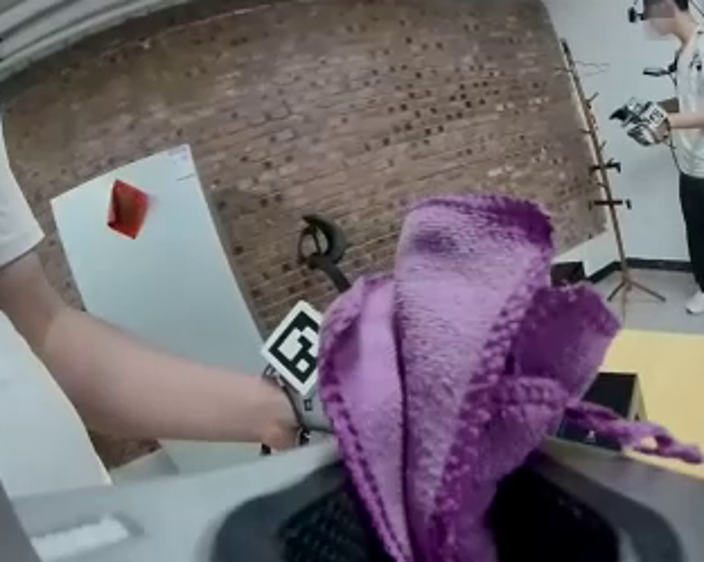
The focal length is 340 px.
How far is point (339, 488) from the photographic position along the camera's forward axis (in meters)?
0.074

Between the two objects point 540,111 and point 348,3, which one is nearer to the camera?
point 348,3

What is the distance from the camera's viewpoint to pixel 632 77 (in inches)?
60.51

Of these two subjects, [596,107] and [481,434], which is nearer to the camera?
[481,434]

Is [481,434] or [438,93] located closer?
[481,434]

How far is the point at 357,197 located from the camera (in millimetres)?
1872

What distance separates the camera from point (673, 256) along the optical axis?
5.596 ft

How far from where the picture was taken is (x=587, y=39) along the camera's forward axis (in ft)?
5.649

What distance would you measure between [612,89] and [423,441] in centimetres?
276.4

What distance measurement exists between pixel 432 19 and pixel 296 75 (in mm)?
968

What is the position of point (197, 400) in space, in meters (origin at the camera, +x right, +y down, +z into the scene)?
(-0.156, 0.116, 0.337)

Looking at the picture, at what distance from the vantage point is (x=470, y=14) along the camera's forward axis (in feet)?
6.103

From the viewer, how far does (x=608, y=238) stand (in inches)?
87.23

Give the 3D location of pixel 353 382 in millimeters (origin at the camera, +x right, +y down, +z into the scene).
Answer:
(0, 23, 76)

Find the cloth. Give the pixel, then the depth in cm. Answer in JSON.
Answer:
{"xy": [454, 373], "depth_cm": 6.6}

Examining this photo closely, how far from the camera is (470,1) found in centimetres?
184.7

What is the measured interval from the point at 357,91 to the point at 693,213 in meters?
1.902

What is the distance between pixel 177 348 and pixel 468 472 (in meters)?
1.305
